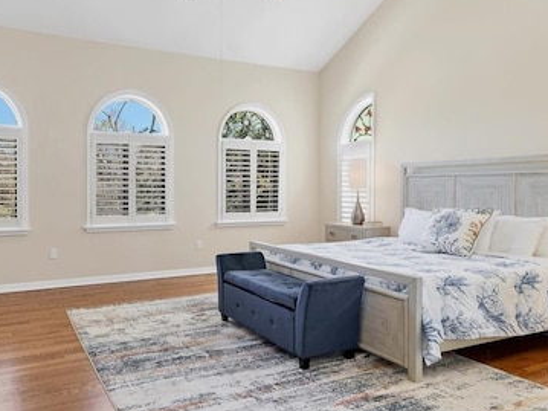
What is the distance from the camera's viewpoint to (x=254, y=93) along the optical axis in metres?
6.96

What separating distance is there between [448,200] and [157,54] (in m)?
4.11

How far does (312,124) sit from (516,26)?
322cm

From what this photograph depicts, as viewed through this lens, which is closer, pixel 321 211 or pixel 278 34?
pixel 278 34

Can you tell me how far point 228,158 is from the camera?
679cm

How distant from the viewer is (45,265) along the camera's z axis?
533 centimetres

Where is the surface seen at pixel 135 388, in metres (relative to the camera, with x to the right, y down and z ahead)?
(-0.90, 1.17, 2.82)

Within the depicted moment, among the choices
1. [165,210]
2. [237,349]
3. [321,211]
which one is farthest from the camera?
[321,211]

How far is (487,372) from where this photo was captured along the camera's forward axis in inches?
134

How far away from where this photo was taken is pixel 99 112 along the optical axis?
18.7 feet

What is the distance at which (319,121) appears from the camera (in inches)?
299

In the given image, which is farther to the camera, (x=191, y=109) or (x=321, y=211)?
(x=321, y=211)

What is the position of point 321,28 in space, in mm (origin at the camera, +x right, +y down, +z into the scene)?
(622, -2495, 6562)

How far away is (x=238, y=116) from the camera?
6.94 metres

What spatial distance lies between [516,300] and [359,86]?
4.03 meters

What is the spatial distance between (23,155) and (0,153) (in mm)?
253

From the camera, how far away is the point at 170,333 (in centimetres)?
386

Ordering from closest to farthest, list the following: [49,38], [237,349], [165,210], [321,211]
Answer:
[237,349] → [49,38] → [165,210] → [321,211]

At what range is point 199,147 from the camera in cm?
647

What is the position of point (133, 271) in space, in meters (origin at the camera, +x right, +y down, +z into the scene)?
(-1.93, 0.89, 5.98)

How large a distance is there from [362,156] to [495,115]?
2.00 metres

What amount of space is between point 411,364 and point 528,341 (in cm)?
166

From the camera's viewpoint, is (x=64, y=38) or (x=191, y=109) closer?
(x=64, y=38)
